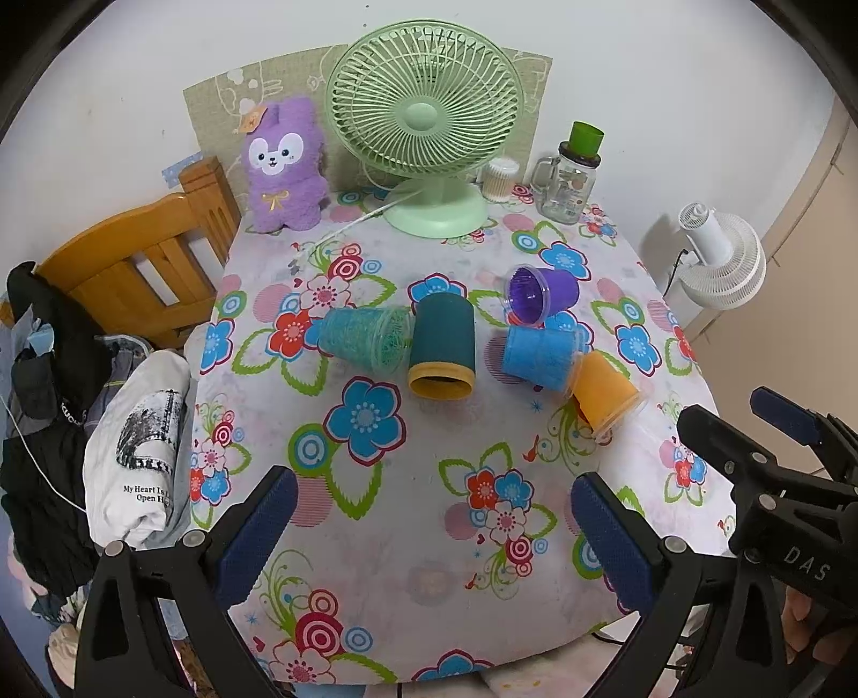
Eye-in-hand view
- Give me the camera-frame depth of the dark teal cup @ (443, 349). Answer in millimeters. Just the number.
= 315
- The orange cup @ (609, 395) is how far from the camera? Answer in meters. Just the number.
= 0.301
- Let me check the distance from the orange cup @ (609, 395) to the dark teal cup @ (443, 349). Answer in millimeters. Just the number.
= 176
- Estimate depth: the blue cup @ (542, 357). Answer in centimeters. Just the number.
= 31.9
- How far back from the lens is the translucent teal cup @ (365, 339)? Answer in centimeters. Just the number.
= 31.1
